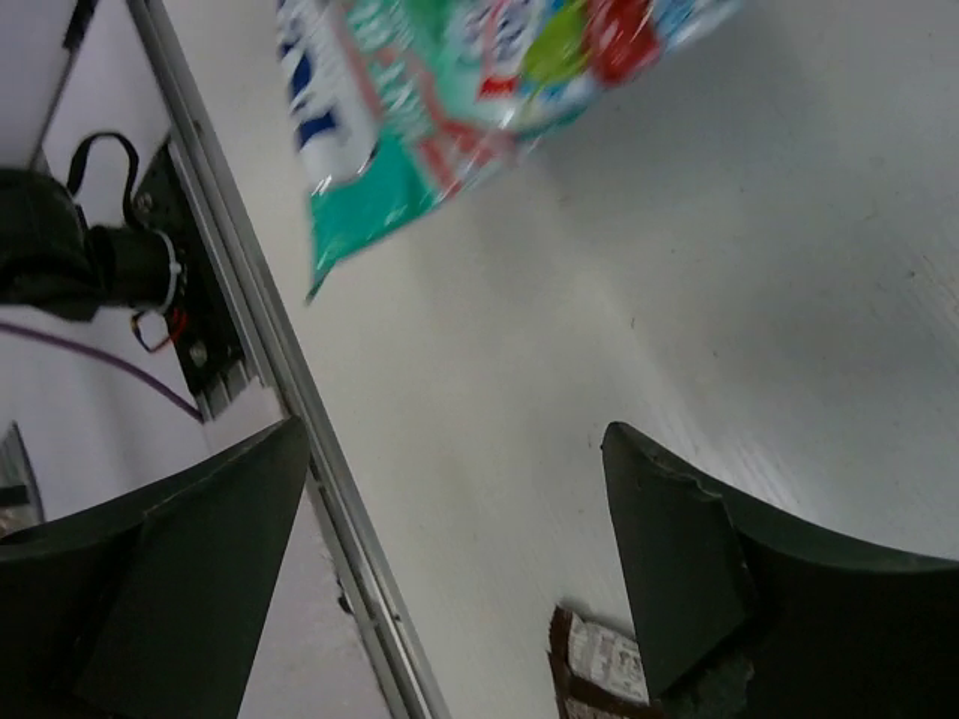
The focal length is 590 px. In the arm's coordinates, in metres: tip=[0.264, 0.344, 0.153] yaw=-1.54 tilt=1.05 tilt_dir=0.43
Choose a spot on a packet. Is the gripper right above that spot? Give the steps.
Packet: pixel (417, 96)
Going straight down, the gripper lands at: (632, 416)
Offset right in the picture ≈ -0.015 m
Offset up in the picture ≈ 0.093 m
Picture right, in the arm's axes = (cos(yaw), sin(yaw)) = (cos(-1.54), sin(-1.54)) = (0.031, -1.000)
Picture up, in the arm's axes = (-sin(yaw), cos(yaw)) = (1.000, 0.031)
Move = offset right × picture right + offset up × picture up = -0.015 × (0.031, -1.000) + 0.093 × (1.000, 0.031) = (0.093, 0.018) m
Target = tip + move = (0.264, 0.344) + (0.093, 0.018) = (0.357, 0.362) m
Length of the move = √(0.093² + 0.018²) = 0.095 m
Lined up (within 0.02 m)? 0.095 ≥ 0.02, so no
